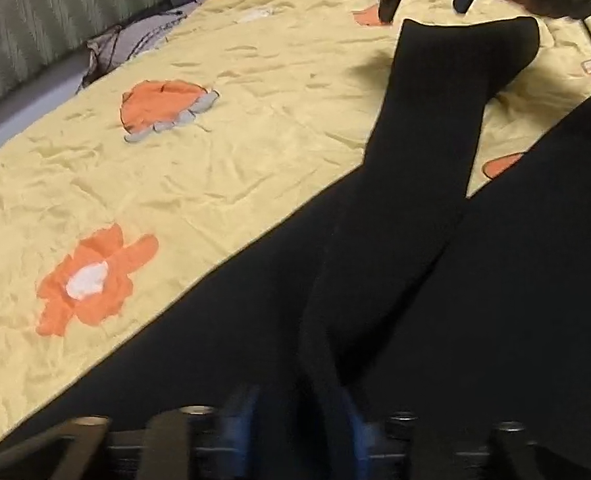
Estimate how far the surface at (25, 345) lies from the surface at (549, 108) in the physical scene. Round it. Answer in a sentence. I'd say 36 centimetres.
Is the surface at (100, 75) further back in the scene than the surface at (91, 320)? Yes.
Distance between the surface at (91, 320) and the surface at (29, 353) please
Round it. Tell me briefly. Straight line: 5 centimetres.
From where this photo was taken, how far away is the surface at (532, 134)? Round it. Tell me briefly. About 27 centimetres.
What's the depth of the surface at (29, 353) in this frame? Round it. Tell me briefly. 25 centimetres from the camera.
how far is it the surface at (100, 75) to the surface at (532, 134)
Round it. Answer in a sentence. The distance is about 104 centimetres.
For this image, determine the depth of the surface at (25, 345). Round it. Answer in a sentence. The surface at (25, 345) sits about 26 centimetres away.
